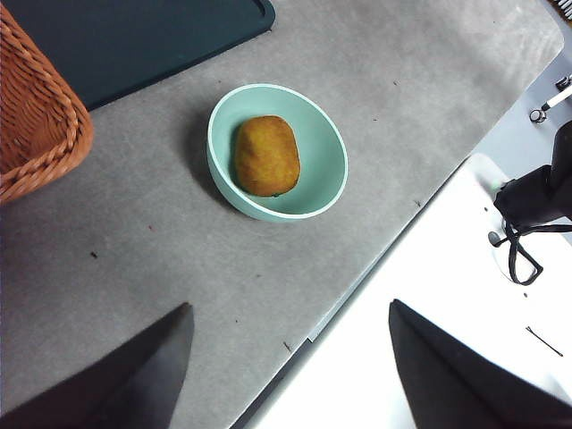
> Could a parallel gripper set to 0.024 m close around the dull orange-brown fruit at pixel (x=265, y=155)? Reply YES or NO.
NO
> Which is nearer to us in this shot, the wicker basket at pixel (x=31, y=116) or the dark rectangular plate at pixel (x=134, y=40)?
The wicker basket
